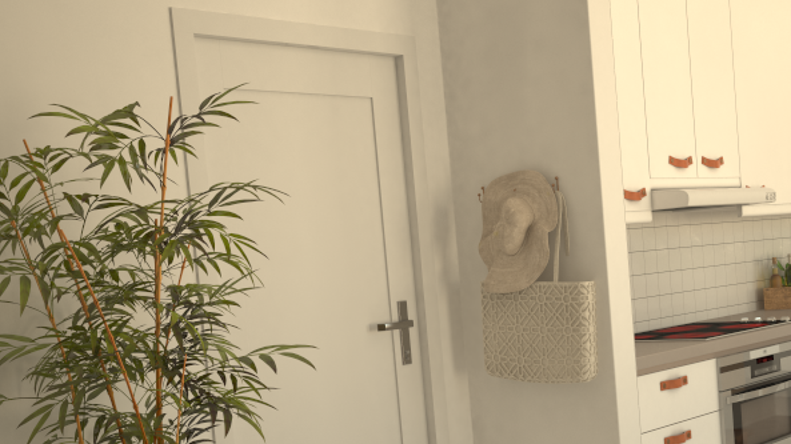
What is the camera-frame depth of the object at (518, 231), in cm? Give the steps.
Edges: (521, 170), (515, 292)
Real size across the view ~ 39.1 cm
Size in the image = sqrt((521 - 515)**2 + (292 - 170)**2) = 122 px
Focal length ~ 1180 px
Distance = focal length * real size / size in the image = 1180 * 39.1 / 122 = 378.2 cm
